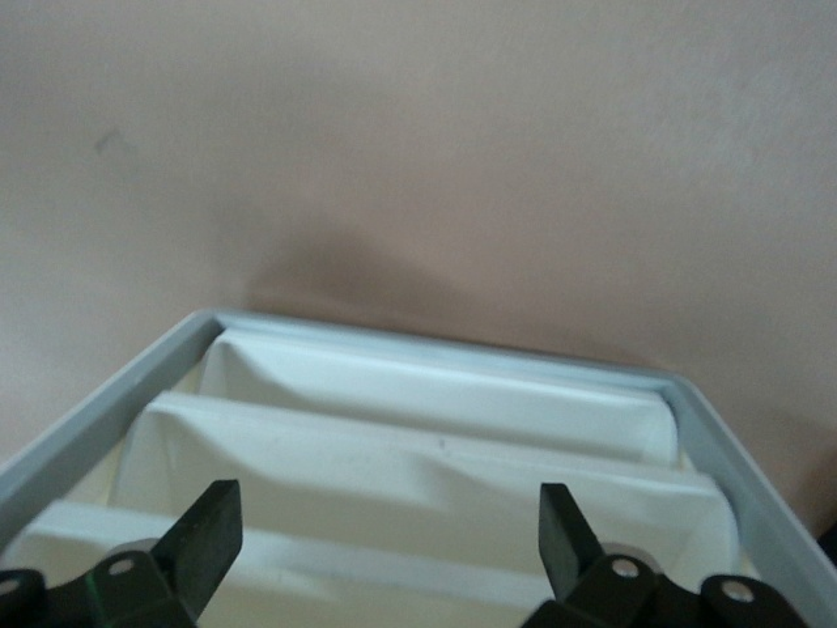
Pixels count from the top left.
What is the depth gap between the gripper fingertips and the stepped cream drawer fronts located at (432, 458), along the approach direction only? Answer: Approximately 5.5 cm
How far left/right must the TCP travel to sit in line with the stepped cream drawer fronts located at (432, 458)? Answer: 1.4 cm to the right
